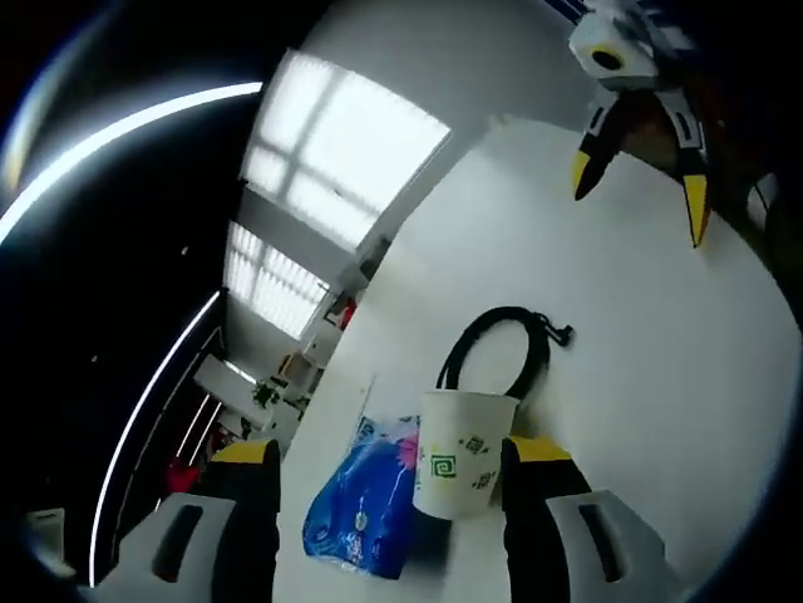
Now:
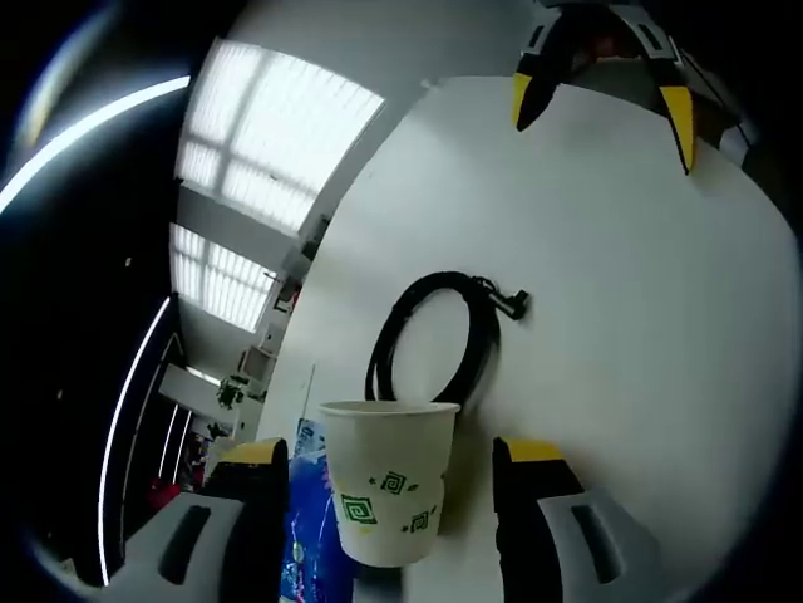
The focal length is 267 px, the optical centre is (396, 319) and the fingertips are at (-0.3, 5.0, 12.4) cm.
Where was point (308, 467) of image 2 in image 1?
[386, 448]
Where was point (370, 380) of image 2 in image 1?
[440, 385]
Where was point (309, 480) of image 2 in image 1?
[383, 460]
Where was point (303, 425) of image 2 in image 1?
[364, 423]
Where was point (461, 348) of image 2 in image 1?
[519, 366]
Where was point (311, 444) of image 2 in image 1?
[372, 438]
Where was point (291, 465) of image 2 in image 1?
[367, 449]
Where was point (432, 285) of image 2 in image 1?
[500, 316]
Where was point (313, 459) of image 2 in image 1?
[391, 441]
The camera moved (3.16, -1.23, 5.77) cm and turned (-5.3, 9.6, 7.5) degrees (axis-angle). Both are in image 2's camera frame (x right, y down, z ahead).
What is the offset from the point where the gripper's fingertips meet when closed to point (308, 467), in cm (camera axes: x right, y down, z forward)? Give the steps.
Same point in image 1: (386, 448)
Lens distortion: too large to triangulate
Depth by eye: about 17.5 cm
Right of the camera: about -6.9 cm
Down from the camera: about 11.5 cm
From the fingertips = (right, down, depth) - fingertips = (-6.9, 11.5, 17.5) - (-0.3, 5.0, 12.4) = (-6.6, 6.5, 5.1) cm
Is that point where the fingertips would close? no
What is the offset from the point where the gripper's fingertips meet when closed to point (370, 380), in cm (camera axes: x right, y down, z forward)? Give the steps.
Same point in image 1: (440, 385)
Lens distortion: small
Corrected for the turn = (440, 385) rotated by (5.3, -9.6, -7.5) degrees = (401, 355)
Parallax in x = 401 - 370 = 31 px
Pixels from centre = 401 - 396 = 5 px
Depth = (focal length * move right - pixels from centre * move ahead) / parallax = (267 * 3.16 - 5 * 5.77) / 31 = (843.72 - 28.85) / 31 = 814.87 / 31 = 26.3 cm
Right of the camera = (x - centre x) * depth / focal length = (370 - 396) * 26.3 / 267 = -2.6 cm
Down from the camera = (y - centre y) * depth / focal length = (380 - 319) * 26.3 / 267 = 6.0 cm
From the fingertips = (right, down, depth) - fingertips = (-2.6, 6.0, 26.3) - (-0.3, 5.0, 12.4) = (-2.3, 1.0, 13.9) cm
Is that point where the fingertips would close? no
